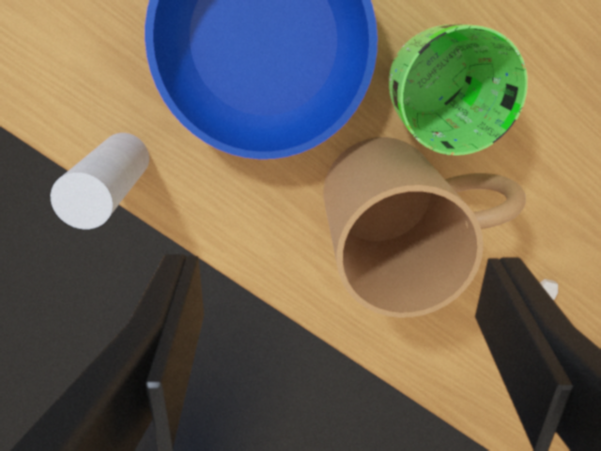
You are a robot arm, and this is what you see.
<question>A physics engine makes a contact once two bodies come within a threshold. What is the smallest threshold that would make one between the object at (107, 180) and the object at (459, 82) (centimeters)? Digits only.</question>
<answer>15</answer>
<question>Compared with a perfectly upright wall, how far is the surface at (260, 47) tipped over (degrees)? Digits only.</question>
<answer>90</answer>
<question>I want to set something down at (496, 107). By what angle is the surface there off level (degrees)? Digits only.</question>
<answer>87</answer>
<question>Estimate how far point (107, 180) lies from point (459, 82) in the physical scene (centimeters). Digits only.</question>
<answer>21</answer>
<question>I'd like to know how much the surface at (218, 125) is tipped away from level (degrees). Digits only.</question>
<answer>66</answer>
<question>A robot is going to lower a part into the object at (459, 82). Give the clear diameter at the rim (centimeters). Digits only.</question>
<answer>6</answer>
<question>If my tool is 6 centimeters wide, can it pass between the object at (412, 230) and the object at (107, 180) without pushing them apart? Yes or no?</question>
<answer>yes</answer>
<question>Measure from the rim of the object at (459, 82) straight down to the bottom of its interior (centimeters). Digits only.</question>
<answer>7</answer>
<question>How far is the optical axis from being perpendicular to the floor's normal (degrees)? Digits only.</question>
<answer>67</answer>
